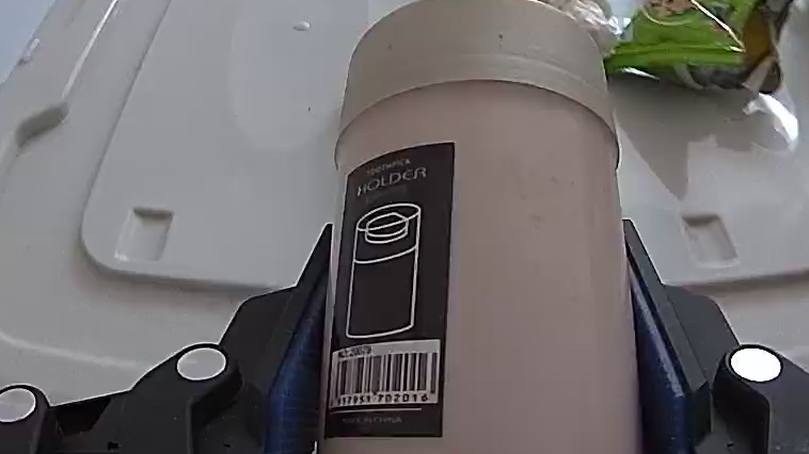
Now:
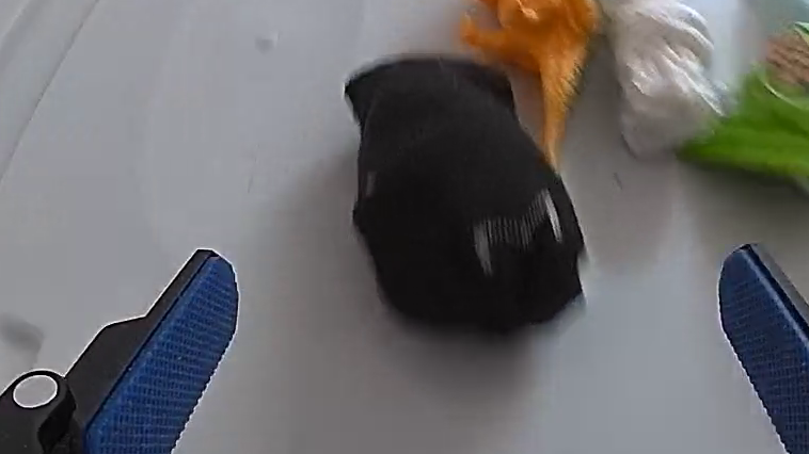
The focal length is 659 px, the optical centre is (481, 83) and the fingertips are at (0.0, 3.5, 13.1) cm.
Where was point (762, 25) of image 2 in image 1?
out of view
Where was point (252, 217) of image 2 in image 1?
[314, 127]
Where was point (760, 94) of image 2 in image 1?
[643, 23]
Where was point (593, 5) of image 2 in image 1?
out of view
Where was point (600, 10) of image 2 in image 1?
out of view
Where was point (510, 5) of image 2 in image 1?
out of view
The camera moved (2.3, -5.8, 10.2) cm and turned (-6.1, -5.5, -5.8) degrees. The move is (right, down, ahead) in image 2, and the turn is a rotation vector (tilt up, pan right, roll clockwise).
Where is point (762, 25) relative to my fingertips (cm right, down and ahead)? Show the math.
In image 1: out of view, so can't triangulate
Estimated depth ~ 27.4 cm
Right of the camera ~ 12.5 cm
Down from the camera ~ -2.6 cm
From the fingertips = (right, down, depth) - fingertips = (12.5, -2.6, 27.4) - (0.0, 3.5, 13.1) = (12.5, -6.1, 14.3) cm
Between the fingers? no
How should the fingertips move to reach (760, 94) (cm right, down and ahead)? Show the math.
In image 1: (643, 23)
Lens distortion: noticeable, but triangulation still works here
With the camera's turn undone = (643, 23) rotated by (6.1, 5.5, 5.8) degrees = (724, -31)
Parallax in y = -31 - 94 = -125 px
Pixels from centre = -31 - 83 = -114 px
Depth = (focal length * move down - pixels from centre * move ahead) / parallax = (659 * (-5.8) - (-114) * 10.2) / (-125) = (-3822.2 - (-1162.8)) / (-125) = -2659.4 / (-125) = 21.3 cm
Right of the camera ~ 9.6 cm
Down from the camera ~ 0.4 cm
From the fingertips = (right, down, depth) - fingertips = (9.6, 0.4, 21.3) - (0.0, 3.5, 13.1) = (9.6, -3.1, 8.2) cm
Between the fingers? no
